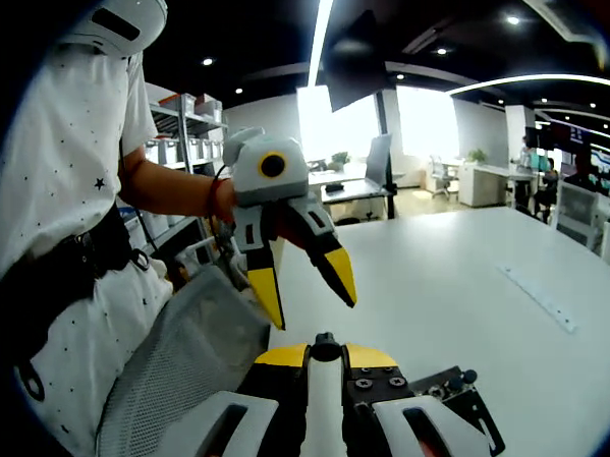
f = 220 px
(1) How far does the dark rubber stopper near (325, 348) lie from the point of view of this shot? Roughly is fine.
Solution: 0.1 m
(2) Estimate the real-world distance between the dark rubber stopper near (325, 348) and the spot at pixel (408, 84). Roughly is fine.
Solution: 5.6 m
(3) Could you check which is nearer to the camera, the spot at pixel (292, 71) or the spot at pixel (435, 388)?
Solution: The spot at pixel (435, 388)
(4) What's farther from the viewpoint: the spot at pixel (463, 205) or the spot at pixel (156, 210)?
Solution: The spot at pixel (463, 205)
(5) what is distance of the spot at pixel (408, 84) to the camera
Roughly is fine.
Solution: 3.8 m
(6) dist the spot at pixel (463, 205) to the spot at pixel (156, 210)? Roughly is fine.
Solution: 4.4 m
